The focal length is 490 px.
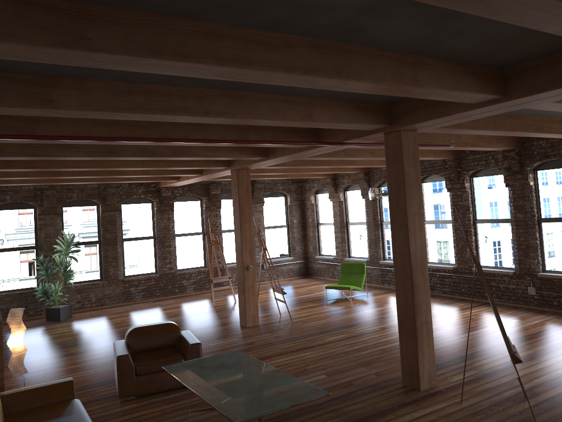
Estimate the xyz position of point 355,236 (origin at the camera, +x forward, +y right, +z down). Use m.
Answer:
(14.16, 2.18, 1.38)

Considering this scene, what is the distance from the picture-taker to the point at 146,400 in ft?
19.5

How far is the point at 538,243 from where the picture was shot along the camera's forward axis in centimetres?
945

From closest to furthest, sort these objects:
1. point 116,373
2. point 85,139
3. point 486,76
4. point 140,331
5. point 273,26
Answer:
point 273,26
point 486,76
point 85,139
point 116,373
point 140,331

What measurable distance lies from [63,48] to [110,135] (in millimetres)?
3056

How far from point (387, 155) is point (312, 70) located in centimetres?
291

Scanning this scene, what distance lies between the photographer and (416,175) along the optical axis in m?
5.90

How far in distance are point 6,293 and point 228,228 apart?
6.04 m

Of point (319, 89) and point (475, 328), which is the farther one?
point (475, 328)

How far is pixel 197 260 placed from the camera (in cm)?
1426

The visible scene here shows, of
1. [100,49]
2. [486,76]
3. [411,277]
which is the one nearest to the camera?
[100,49]

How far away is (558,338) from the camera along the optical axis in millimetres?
7396

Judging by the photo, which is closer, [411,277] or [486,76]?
[486,76]

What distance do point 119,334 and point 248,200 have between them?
364 cm

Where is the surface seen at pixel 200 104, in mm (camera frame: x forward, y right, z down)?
(4489, -747, -778)

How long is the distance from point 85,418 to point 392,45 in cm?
424

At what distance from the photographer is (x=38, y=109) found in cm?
379

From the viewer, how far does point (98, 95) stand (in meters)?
4.02

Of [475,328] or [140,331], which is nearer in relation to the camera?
[140,331]

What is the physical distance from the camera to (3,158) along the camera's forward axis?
6322mm

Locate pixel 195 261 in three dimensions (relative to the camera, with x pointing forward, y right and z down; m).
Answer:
(14.22, -2.50, 2.13)

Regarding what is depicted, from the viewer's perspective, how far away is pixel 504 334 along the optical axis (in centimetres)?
486

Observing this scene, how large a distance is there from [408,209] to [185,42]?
375cm
